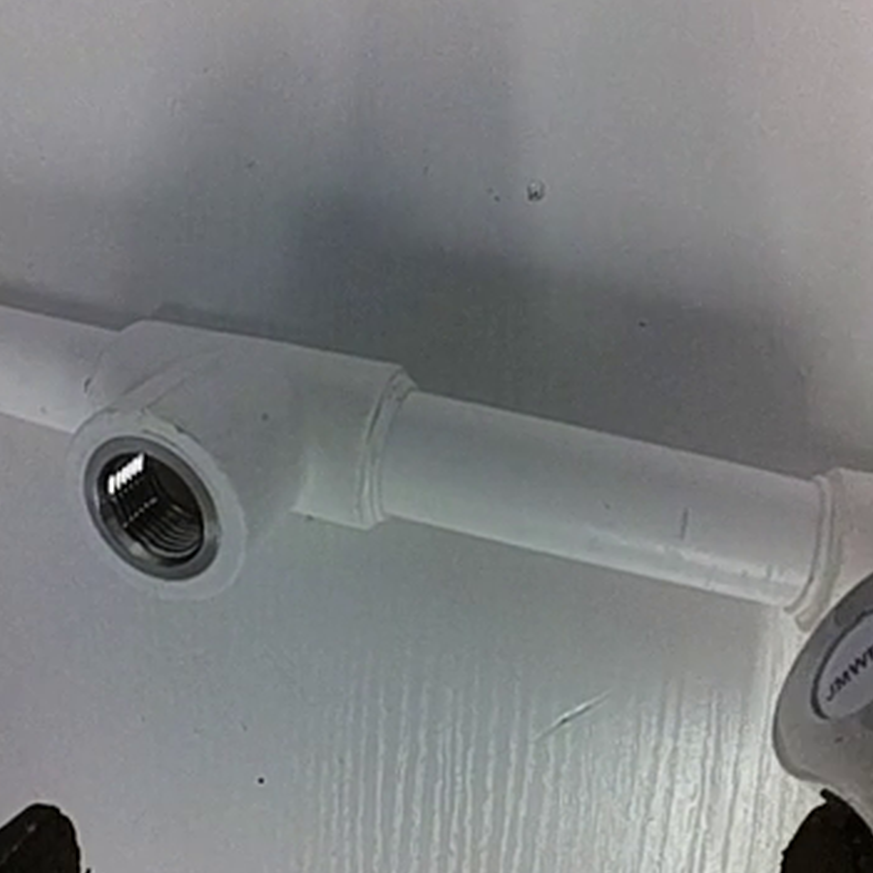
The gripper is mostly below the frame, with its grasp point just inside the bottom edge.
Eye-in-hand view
Query: How far does the hand have to reach forward to get level with the white pipe at <625, 506>?
Result: Still 6.9 centimeters.
Query: What side-to-side motion aligns the claw with the white pipe at <625, 506>?
Result: 3.3 centimeters right to line up with the white pipe at <625, 506>.
Query: how much up/down does the arm need to go, in the gripper's own frame, to face the white pipe at <625, 506> straight on
Result: Looks like 0.9 centimeters up.
